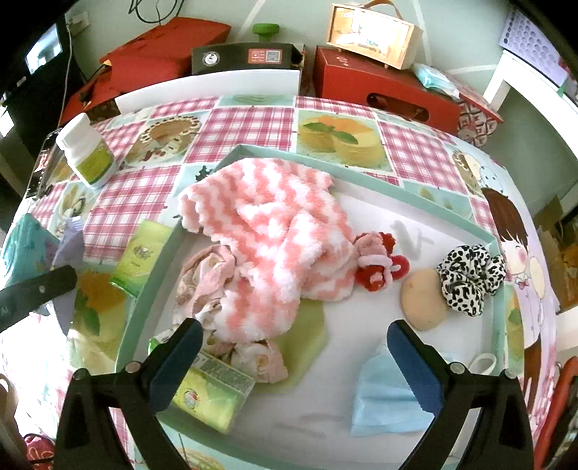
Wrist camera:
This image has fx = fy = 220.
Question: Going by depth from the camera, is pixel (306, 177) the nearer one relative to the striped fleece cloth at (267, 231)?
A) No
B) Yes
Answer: A)

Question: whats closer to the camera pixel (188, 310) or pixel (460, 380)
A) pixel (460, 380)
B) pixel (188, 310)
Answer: A)

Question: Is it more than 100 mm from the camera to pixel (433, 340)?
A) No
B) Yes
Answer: B)

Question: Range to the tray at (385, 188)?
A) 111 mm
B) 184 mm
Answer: B)

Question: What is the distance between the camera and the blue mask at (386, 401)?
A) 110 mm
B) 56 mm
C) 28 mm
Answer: A)

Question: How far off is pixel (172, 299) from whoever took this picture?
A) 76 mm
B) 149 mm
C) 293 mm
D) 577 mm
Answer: B)

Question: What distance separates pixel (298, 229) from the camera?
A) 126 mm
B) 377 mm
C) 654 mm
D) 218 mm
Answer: A)

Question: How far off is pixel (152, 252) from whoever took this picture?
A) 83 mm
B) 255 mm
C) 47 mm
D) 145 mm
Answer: D)

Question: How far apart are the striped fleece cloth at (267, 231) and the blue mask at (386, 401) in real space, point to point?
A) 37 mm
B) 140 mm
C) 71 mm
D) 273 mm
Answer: B)

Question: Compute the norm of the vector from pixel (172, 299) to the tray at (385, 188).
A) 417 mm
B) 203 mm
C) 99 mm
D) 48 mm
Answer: B)

